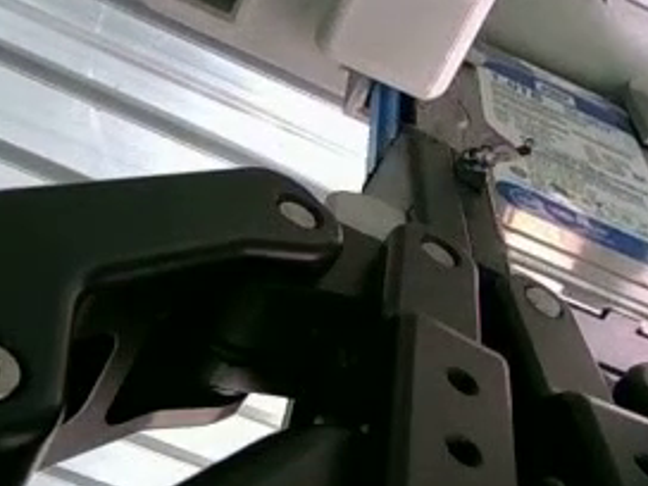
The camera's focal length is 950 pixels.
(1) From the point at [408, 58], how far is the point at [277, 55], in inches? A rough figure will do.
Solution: Close to 6 in.
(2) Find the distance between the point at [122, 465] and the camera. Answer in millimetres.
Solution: About 454 mm from the camera.
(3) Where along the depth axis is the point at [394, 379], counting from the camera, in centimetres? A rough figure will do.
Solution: Roughly 9 cm.
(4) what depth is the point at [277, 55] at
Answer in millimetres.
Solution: It's roughly 338 mm from the lens.
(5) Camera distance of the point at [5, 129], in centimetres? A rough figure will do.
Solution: Maybe 37 cm.
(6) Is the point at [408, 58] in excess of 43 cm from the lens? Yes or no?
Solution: No
